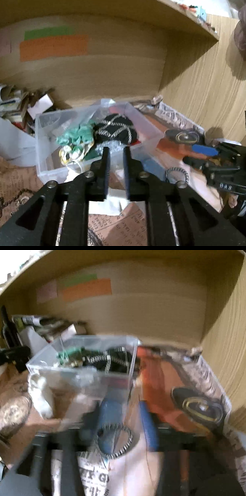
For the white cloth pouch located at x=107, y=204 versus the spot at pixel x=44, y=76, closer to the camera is the white cloth pouch located at x=107, y=204.
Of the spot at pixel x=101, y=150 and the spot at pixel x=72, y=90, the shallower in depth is the spot at pixel x=101, y=150.
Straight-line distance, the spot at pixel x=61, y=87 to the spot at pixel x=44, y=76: 7 centimeters.
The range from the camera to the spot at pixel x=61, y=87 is 34 centimeters.
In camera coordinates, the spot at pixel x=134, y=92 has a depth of 48 centimeters.
